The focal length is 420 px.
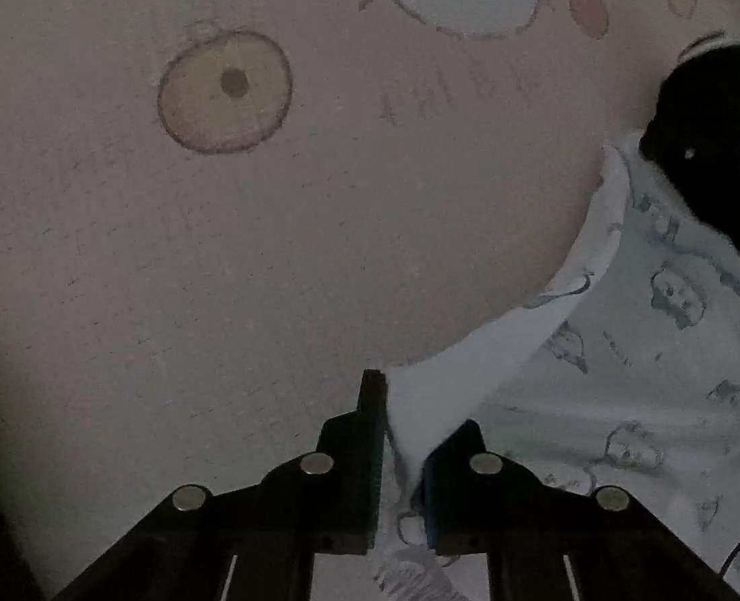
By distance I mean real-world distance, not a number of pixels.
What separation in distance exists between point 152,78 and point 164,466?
16.2 centimetres

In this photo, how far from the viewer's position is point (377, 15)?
0.185 metres

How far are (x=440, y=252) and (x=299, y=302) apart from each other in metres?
0.062

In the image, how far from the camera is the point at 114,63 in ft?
0.473

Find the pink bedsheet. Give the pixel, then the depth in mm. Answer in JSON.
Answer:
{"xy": [134, 218], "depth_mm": 145}

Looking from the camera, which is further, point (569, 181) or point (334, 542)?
point (569, 181)

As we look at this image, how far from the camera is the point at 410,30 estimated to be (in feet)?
0.626

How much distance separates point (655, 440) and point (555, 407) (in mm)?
53

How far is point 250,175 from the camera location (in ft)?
0.527

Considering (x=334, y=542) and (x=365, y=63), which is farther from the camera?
(x=365, y=63)

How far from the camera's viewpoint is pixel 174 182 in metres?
0.151

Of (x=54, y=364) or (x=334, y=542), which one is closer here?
(x=334, y=542)

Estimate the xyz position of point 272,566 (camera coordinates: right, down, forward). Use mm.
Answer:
(-17, 44, 57)

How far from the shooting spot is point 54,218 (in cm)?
13.4

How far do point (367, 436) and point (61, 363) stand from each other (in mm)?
129

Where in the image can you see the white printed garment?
(661, 353)

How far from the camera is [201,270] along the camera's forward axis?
0.151 m

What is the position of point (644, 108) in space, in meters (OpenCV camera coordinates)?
(0.206, -0.142, 0.239)

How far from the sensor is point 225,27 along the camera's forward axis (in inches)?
6.30
